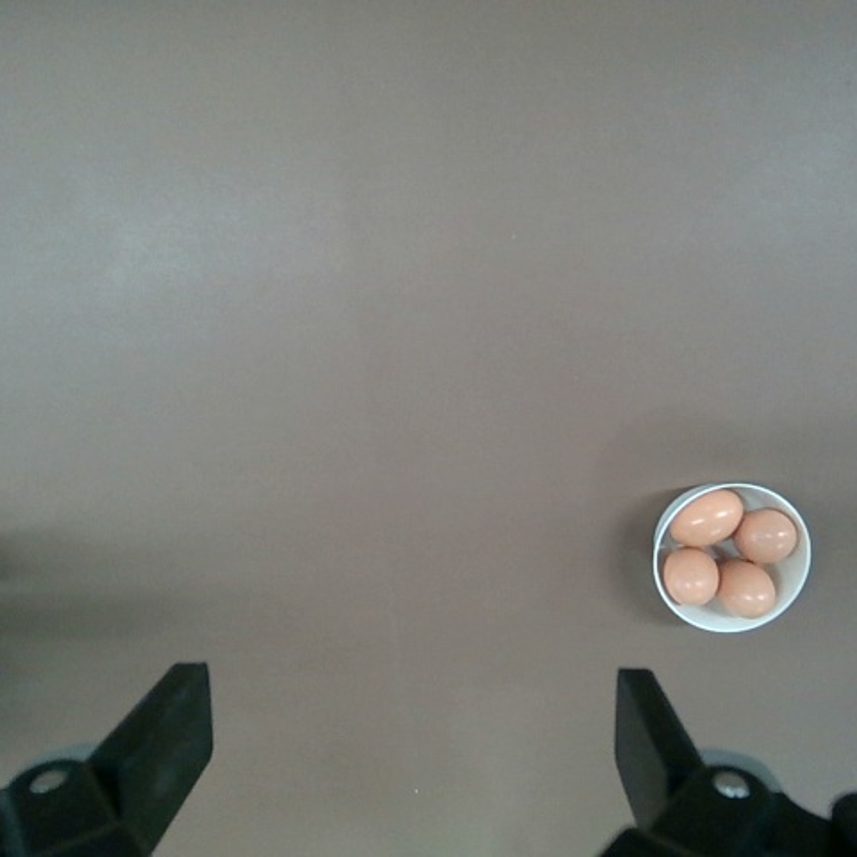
Would the egg at x=707, y=518 remain out ahead of the end effector after it moves 71 centimetres forward?
a. Yes
b. No
b
What's the lateral misalignment of the egg at x=707, y=518 relative to the jaws?
a. 19.8 centimetres to the left
b. 19.8 centimetres to the right
b
